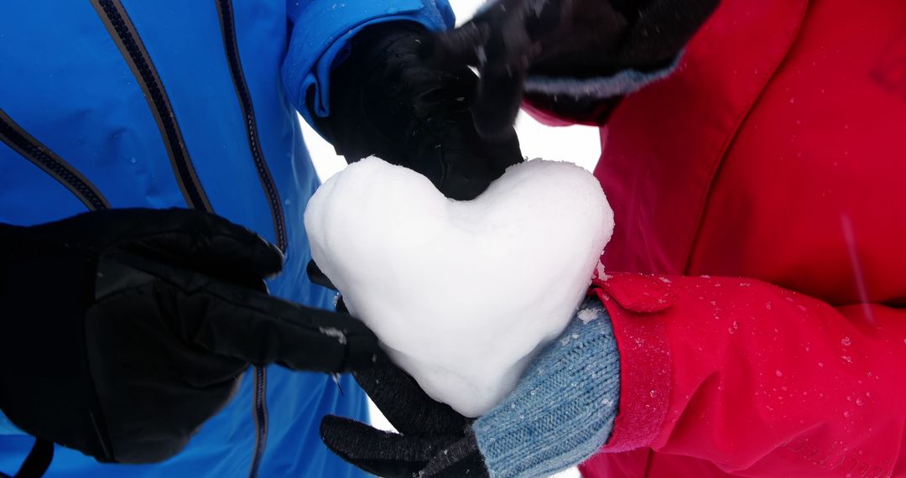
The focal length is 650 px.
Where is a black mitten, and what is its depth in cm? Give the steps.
Pixel: (412, 111)
Edge pixels: (346, 59), (497, 177)
Apparent size = sqrt((497 - 346)^2 + (177 - 59)^2) = 192 px
Real size: about 13.4 cm
Distance from the camera = focal length * real size / apparent size = 650 * 13.4 / 192 = 45.4 cm
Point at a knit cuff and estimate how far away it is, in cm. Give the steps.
Pixel: (598, 83)
Edge pixels: (525, 90), (676, 67)
Apparent size = sqrt((676 - 525)^2 + (90 - 67)^2) = 153 px
Real size: about 9.5 cm
Distance from the camera = focal length * real size / apparent size = 650 * 9.5 / 153 = 40.4 cm
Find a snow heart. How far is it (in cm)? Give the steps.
Pixel: (460, 269)
Edge pixels: (314, 255), (588, 277)
Apparent size = sqrt((588 - 314)^2 + (277 - 255)^2) = 275 px
Real size: about 15.3 cm
Distance from the camera = focal length * real size / apparent size = 650 * 15.3 / 275 = 36.2 cm
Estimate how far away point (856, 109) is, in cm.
38.6
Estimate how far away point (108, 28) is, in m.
0.400
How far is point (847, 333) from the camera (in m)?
0.389
